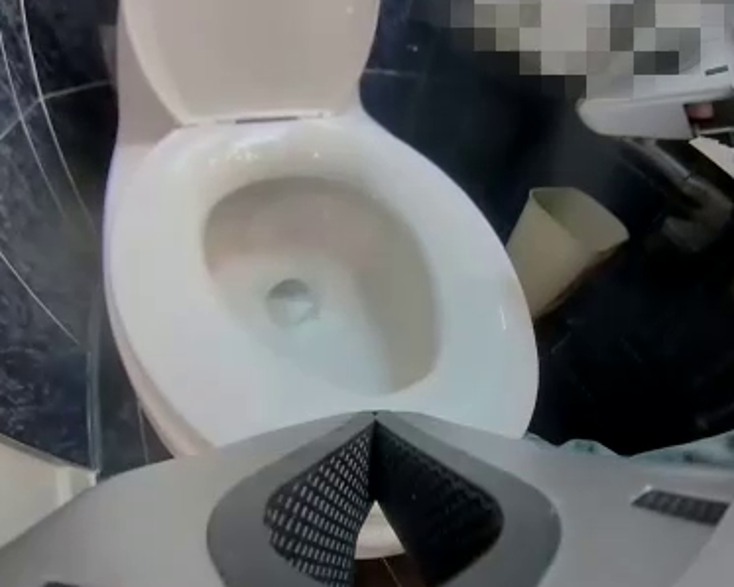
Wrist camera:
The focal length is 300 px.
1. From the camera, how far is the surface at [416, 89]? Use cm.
Maybe 71.6 cm.
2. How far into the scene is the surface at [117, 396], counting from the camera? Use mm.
518 mm, roughly.
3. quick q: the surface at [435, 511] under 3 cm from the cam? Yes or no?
No
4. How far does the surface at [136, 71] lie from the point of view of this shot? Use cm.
Maybe 25.8 cm.
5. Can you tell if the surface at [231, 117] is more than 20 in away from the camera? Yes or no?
No
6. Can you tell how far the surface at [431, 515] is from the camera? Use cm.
The depth is 8.2 cm.
